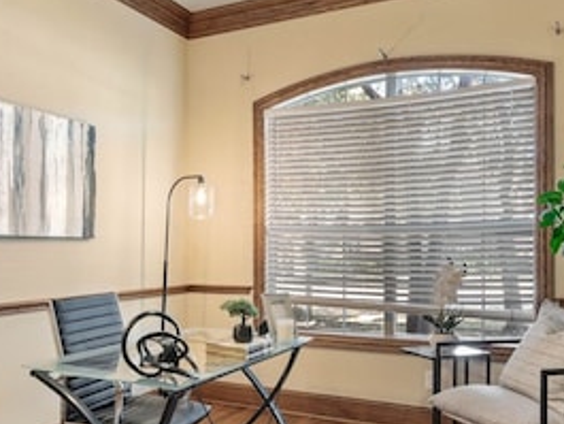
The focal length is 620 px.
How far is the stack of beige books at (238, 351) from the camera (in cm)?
270.6
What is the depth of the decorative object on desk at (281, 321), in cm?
445.9
